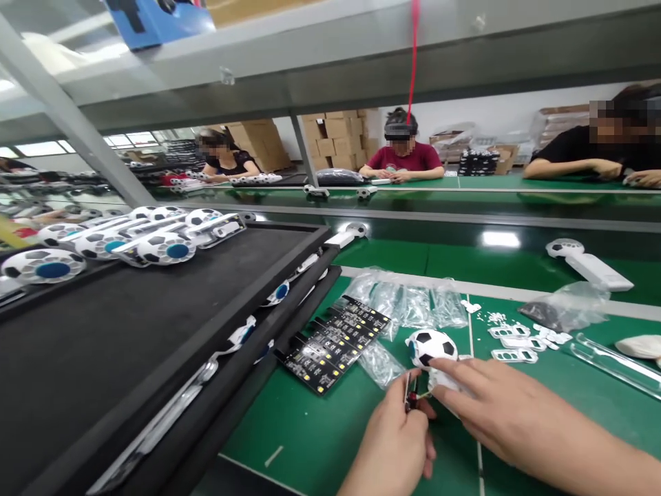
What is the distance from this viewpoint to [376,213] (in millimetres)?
1429

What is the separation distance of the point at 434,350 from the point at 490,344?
4.75 inches

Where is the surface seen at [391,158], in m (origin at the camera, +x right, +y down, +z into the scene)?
(0.412, -0.797, 1.384)

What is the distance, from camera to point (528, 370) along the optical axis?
256 millimetres

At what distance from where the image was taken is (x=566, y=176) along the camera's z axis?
928 millimetres

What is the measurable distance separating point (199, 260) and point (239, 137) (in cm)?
627.1

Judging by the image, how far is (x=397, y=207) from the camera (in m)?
1.590

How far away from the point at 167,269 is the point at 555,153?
5.603ft

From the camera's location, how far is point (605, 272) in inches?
13.31

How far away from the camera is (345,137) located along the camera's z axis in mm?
4325

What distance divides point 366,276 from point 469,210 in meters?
1.495

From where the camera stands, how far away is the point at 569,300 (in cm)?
29.9

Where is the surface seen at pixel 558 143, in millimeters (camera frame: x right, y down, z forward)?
(1192, -734, 945)

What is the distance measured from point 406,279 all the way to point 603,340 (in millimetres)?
328

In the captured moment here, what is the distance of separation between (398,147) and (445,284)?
120.8cm

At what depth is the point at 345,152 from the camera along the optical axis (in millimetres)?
4381

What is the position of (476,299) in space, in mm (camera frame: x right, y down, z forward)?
(274, 128, 373)

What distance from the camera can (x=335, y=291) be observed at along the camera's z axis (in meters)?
0.467
